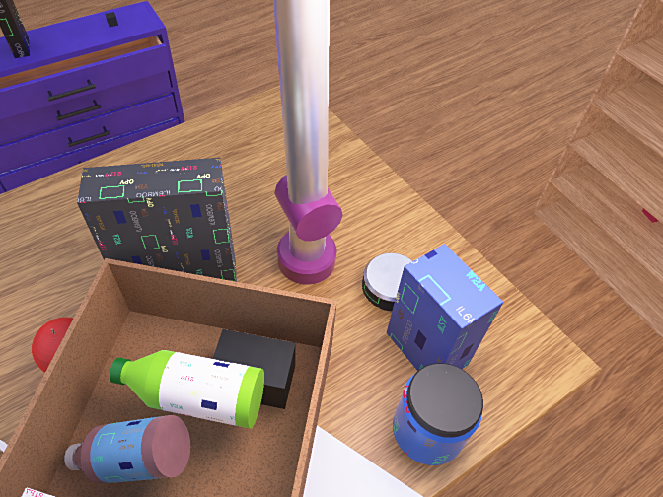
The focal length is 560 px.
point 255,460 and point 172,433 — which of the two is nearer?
point 172,433

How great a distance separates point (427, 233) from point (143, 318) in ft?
1.50

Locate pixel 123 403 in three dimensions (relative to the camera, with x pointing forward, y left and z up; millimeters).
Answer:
(699, 267, -200)

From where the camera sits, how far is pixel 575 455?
1.38 meters

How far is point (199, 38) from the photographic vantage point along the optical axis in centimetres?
236.7

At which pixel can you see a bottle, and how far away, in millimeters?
(194, 386), 599 millimeters

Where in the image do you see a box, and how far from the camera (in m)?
(441, 311), 0.631 m

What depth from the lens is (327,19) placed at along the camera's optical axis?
20.53 inches

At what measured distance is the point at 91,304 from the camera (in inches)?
26.05

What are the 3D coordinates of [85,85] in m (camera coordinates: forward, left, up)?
(1.460, 0.663, 0.440)

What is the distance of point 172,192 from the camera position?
63.6 cm

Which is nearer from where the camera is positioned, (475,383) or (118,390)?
(475,383)

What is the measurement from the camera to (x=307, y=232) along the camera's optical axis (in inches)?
28.80

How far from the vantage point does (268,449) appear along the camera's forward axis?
2.218ft

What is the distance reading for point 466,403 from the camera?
0.62 meters

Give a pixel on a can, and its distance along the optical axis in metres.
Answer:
(384, 279), 0.799 metres

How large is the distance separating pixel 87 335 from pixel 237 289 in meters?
0.19

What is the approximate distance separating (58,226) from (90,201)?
29.8 centimetres

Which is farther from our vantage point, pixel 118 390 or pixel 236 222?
pixel 236 222

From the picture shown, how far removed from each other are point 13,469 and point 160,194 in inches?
12.89
